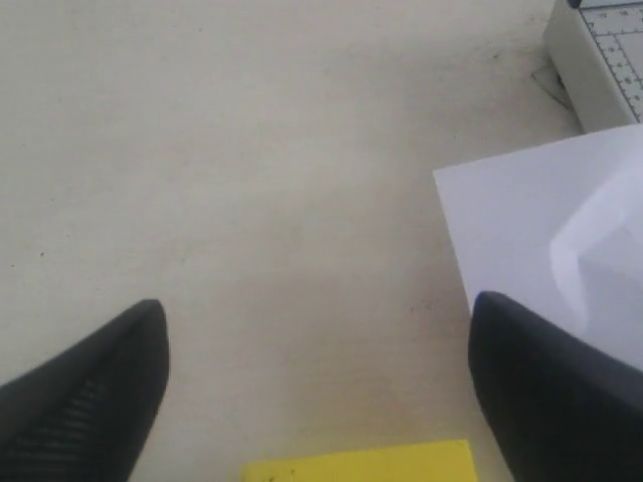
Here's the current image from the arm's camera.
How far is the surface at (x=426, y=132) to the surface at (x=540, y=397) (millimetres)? 197 millimetres
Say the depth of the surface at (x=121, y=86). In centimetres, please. 29.0 centimetres
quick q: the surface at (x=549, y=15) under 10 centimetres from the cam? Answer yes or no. no
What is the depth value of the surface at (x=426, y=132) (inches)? 10.3 inches
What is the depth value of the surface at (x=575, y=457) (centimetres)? 7.1 centimetres
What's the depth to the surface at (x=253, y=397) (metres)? 0.197 metres
